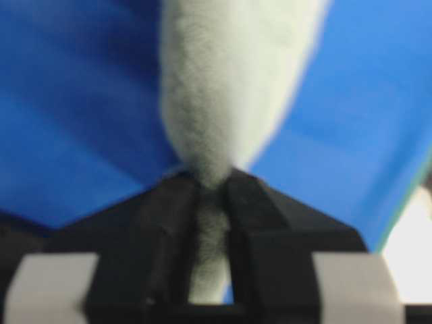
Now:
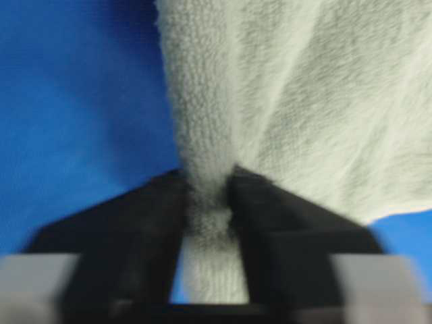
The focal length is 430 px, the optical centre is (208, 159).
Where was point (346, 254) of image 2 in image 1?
on the gripper
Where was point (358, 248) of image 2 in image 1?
on the gripper
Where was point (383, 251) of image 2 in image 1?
on the gripper
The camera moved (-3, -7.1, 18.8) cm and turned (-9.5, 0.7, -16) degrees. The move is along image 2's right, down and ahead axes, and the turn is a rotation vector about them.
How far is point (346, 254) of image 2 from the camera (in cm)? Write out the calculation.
Match in image 1: it moves with the camera, so can't triangulate
Estimated depth ~ 9.7 cm
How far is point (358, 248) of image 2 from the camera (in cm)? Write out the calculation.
Match in image 1: it moves with the camera, so can't triangulate
Estimated depth ~ 9.6 cm
